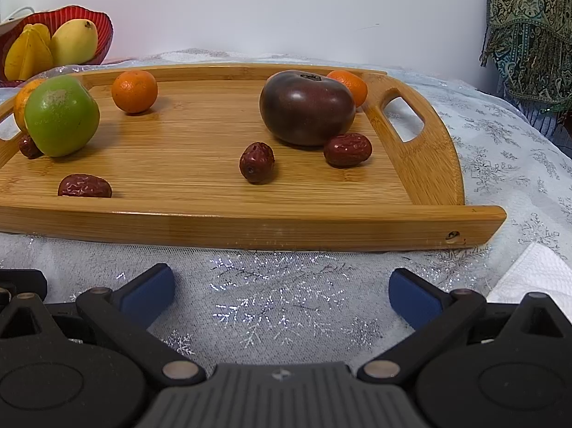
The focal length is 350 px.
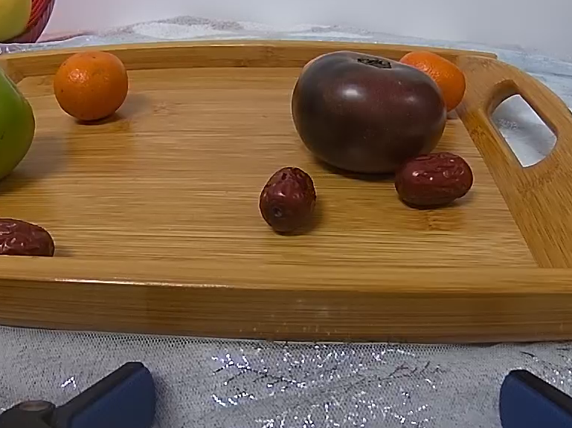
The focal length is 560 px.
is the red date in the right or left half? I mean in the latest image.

left

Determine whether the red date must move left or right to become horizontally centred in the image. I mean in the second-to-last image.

right

